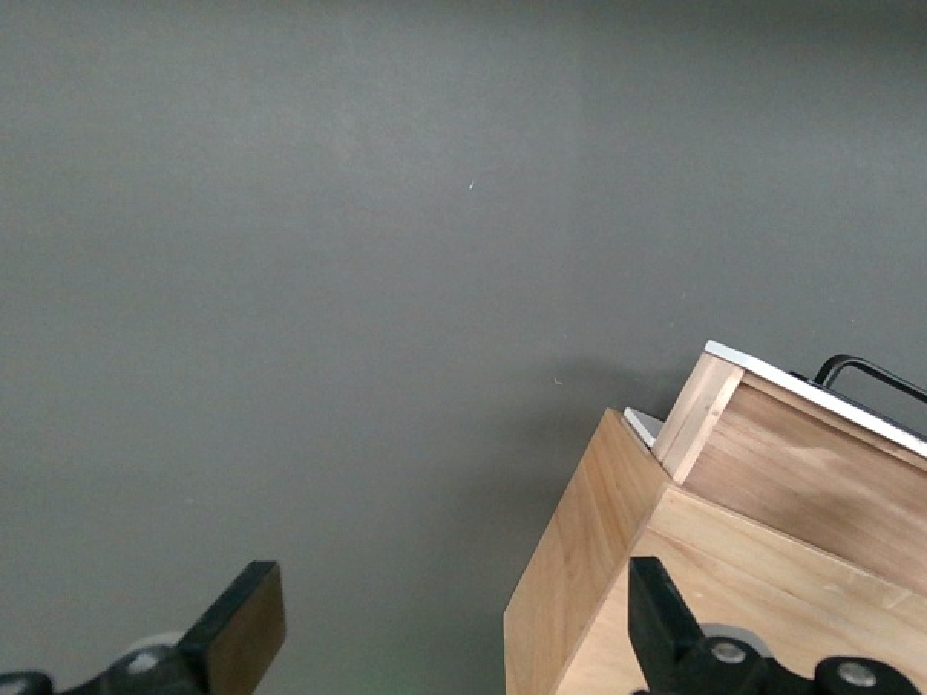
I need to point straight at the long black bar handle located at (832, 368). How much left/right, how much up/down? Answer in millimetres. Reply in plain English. 256 mm right and 43 mm up to line up with the long black bar handle located at (832, 368).
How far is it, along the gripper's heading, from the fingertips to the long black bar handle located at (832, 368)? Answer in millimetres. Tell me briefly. About 271 mm, forward only.
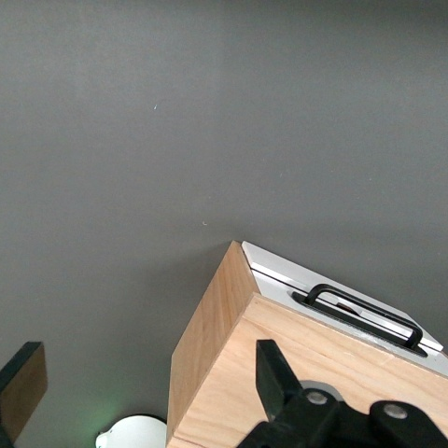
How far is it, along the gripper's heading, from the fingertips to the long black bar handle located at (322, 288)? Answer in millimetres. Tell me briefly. About 310 mm, forward only.
